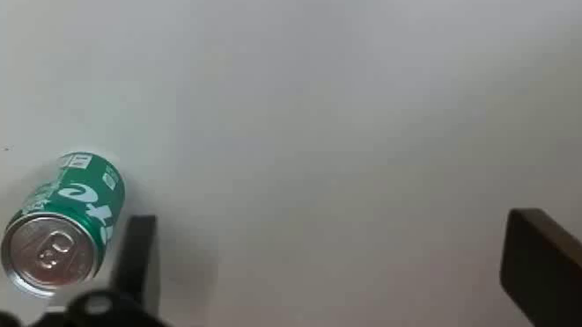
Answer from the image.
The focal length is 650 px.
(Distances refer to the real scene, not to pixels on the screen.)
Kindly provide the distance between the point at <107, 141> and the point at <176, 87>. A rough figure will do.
The distance separating the point at <107, 141> and the point at <176, 87> is roughly 6 centimeters.

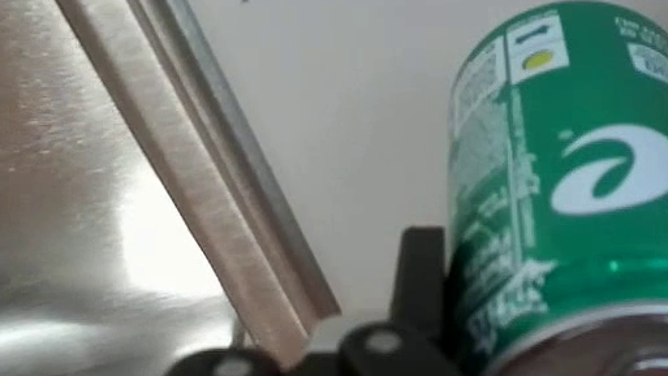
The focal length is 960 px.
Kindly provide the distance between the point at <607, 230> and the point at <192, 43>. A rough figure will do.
The distance separating the point at <607, 230> and the point at <192, 43> is roughly 18 centimeters.

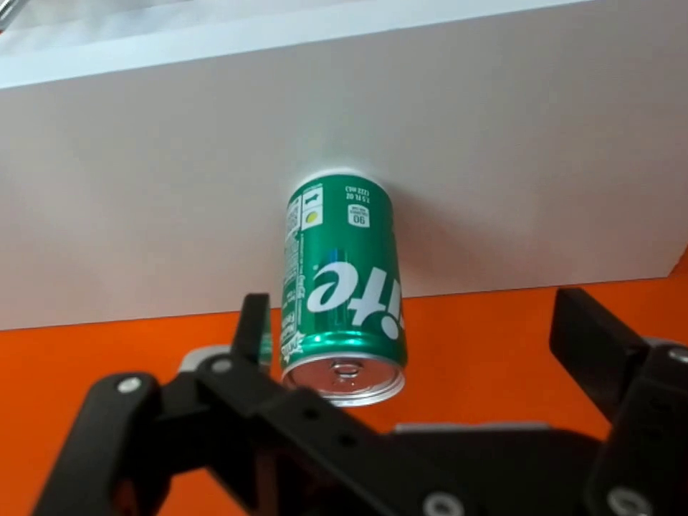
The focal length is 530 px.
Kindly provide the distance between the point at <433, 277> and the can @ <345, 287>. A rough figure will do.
The distance separating the point at <433, 277> and the can @ <345, 287> is roughly 13 centimeters.

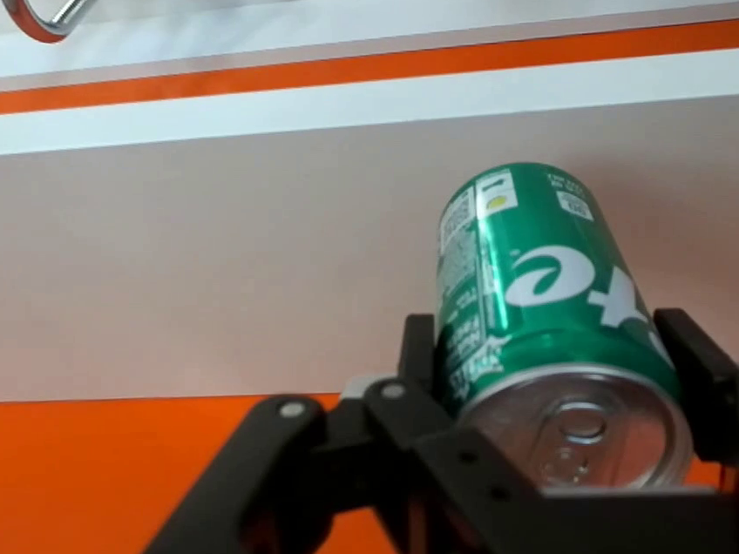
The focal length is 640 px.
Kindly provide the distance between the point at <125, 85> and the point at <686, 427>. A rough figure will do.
The distance separating the point at <125, 85> and the point at <686, 427> is roughly 69 centimeters.

